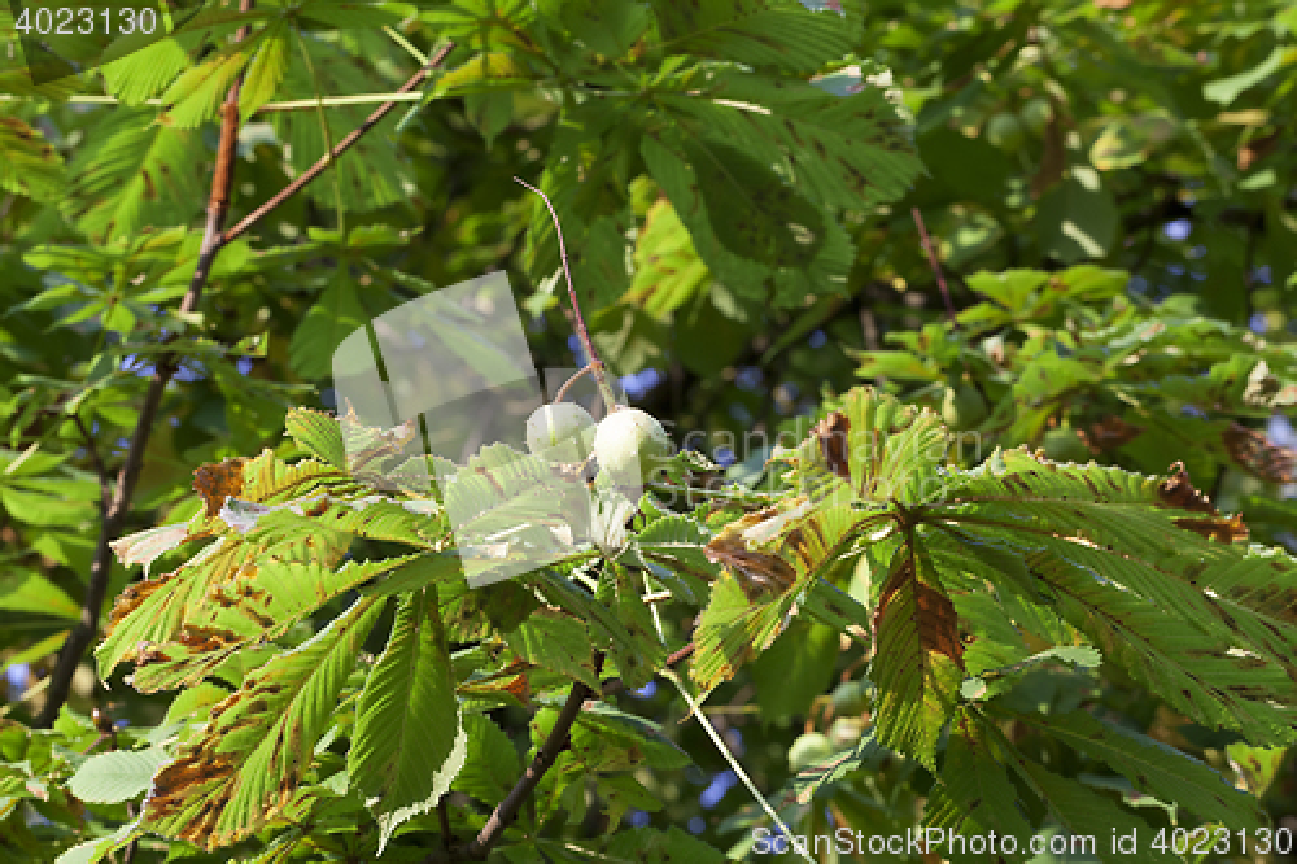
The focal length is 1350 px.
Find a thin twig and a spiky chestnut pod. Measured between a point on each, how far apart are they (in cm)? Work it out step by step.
Thin twig: at (577, 304), depth ~ 74.0 cm
Spiky chestnut pod: at (631, 444), depth ~ 67.9 cm
Offset across the image ~ 8.2 cm
Depth offset = 74.0 - 67.9 = 6.1 cm
Total distance = sqrt(offset across the image**2 + depth offset**2) = sqrt(8.2**2 + 6.1**2) = 10.2 cm
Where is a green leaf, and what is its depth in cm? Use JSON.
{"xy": [408, 720], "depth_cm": 69.9}
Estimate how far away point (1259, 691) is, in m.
0.720
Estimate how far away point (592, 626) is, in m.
0.680
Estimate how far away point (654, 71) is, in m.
1.101
